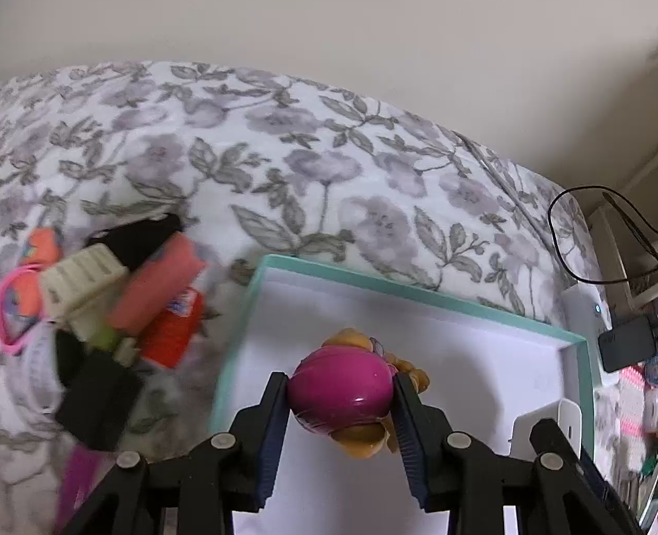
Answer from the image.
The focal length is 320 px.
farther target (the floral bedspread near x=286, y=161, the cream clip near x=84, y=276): The floral bedspread.
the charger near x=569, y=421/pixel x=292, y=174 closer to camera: The charger near x=569, y=421.
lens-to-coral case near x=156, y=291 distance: 16.1 cm.
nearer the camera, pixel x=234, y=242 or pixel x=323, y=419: Pixel x=323, y=419.
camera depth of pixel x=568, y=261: 32.1 cm.
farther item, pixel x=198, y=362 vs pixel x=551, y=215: Pixel x=551, y=215.
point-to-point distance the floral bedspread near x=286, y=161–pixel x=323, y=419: 23.3 cm.
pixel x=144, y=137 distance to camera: 26.1 cm.
